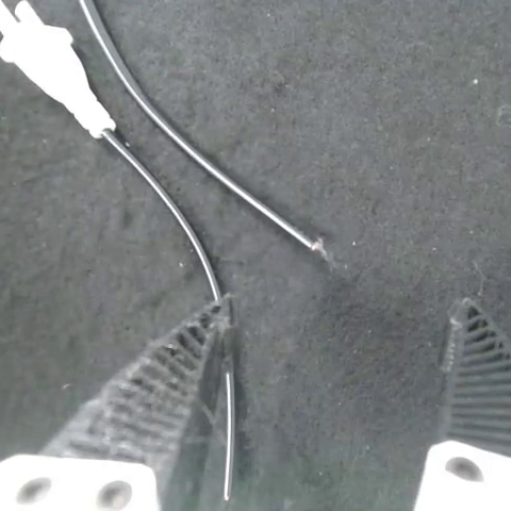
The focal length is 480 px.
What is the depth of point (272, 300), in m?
0.16
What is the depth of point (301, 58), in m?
0.17
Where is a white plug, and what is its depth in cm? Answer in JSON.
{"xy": [37, 47], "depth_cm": 16.3}
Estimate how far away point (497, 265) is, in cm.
16.0
